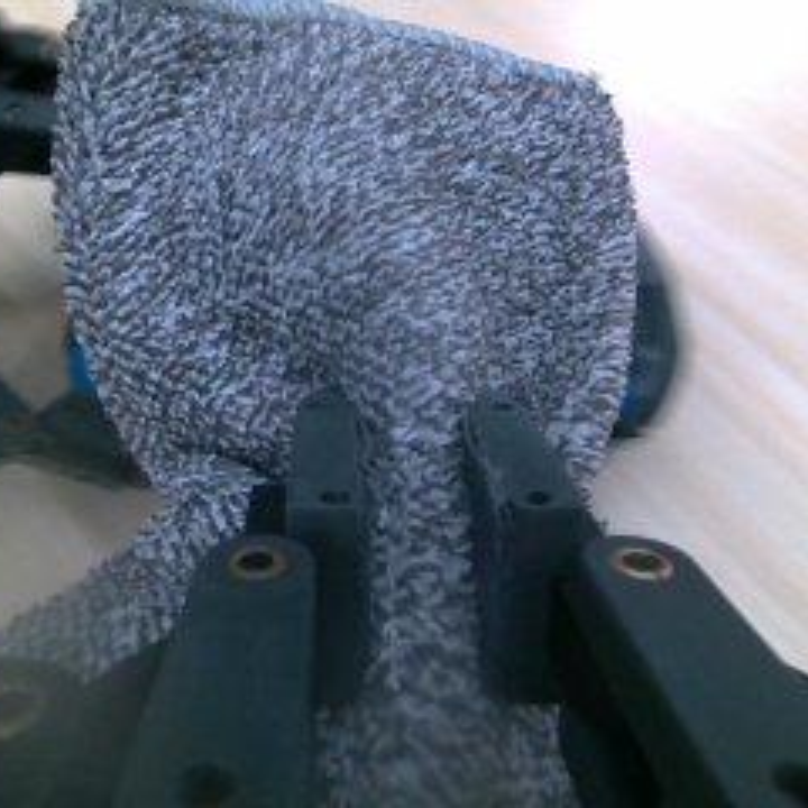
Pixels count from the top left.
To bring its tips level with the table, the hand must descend 7.2 cm.
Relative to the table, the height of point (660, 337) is 3.3 cm.
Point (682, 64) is 0.0 cm above the table.
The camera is 17.5 cm above the table.
